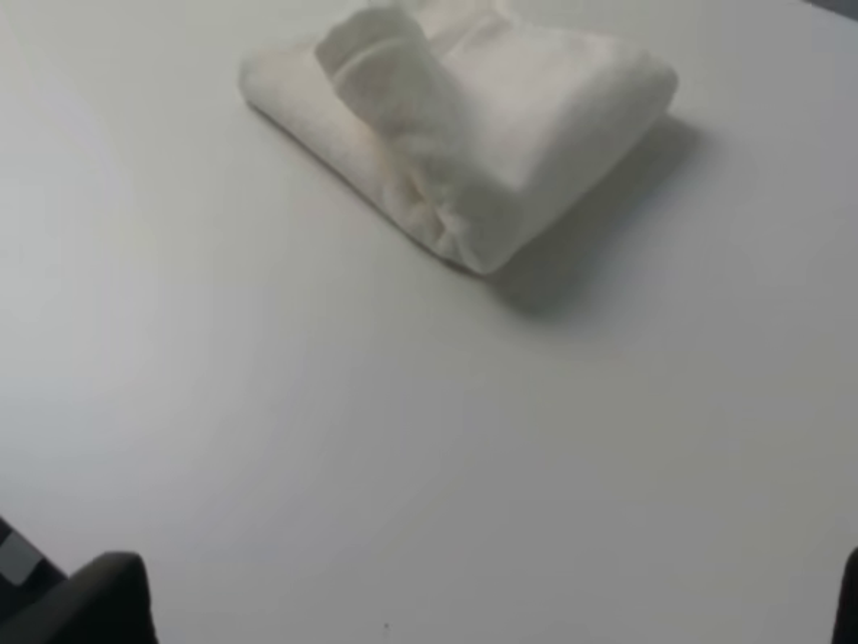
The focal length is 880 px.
Input: Along the approach direction, how far must the gripper still advance to reach the towel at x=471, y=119?
[1] 0.11 metres
[2] 0.20 metres
[3] 0.70 metres
[4] 0.37 metres
Output: [4] 0.37 metres
